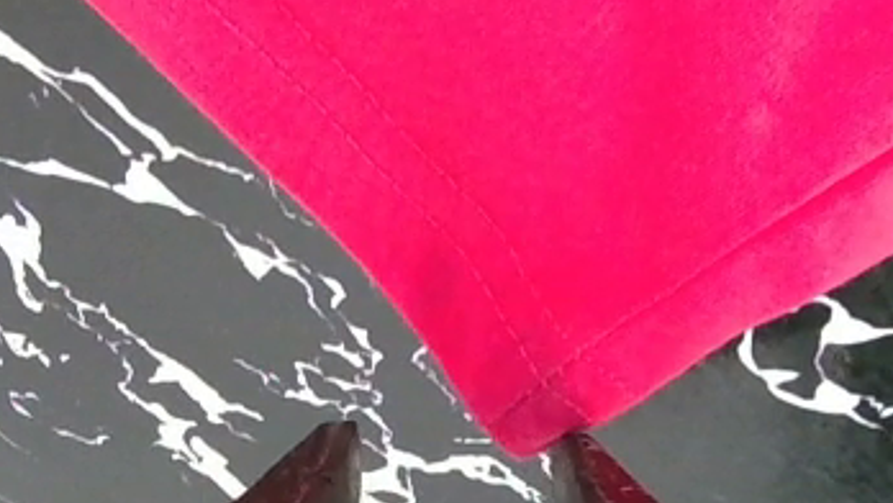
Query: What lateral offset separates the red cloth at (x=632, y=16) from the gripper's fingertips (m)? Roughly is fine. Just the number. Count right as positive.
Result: 0.02
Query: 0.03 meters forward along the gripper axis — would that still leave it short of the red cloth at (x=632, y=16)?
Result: no
